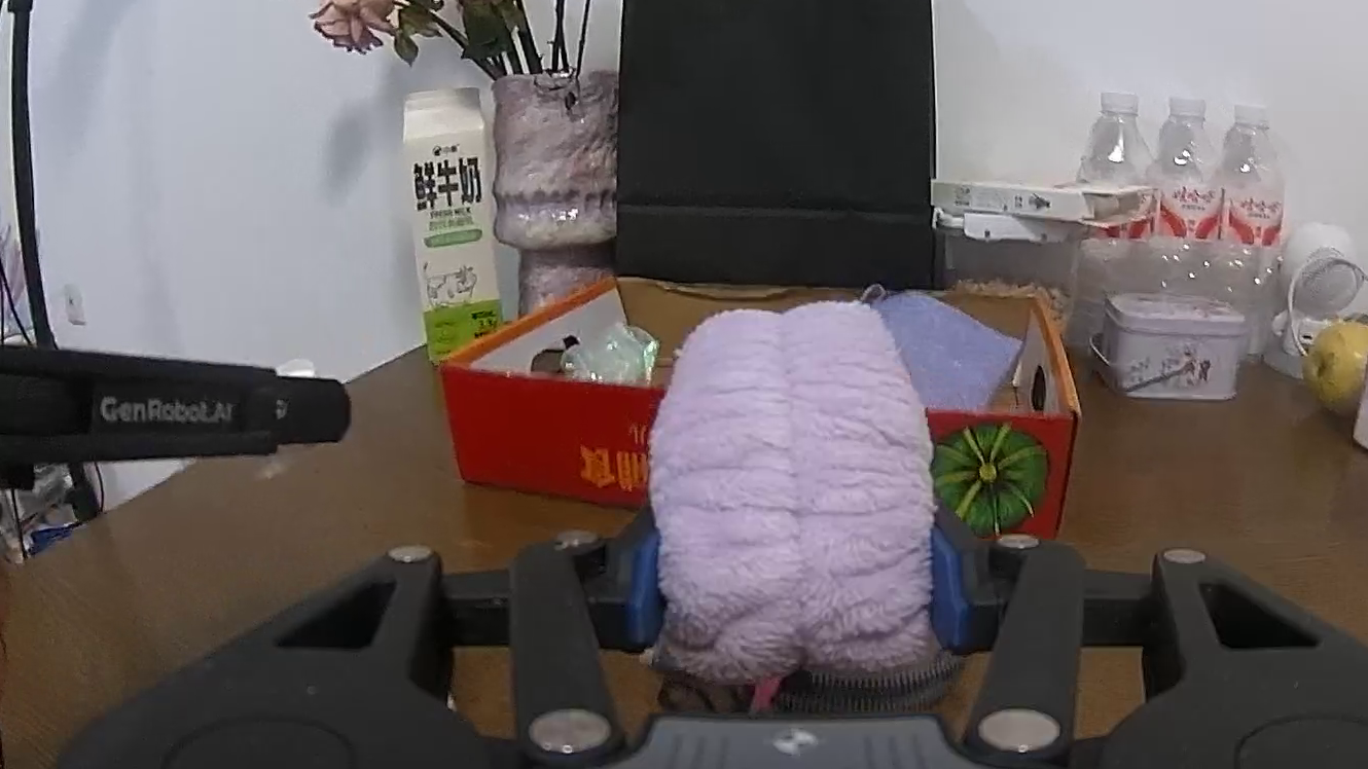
Depth comparison between the lilac towel seen at 793,449 and the cardboard box seen at 536,431: which is farther?
A: the cardboard box
B: the lilac towel
Answer: A: the cardboard box
In this image, is the lilac towel seen at 793,449 narrower than 8 centimetres?
A: Yes
B: No
Answer: A: Yes
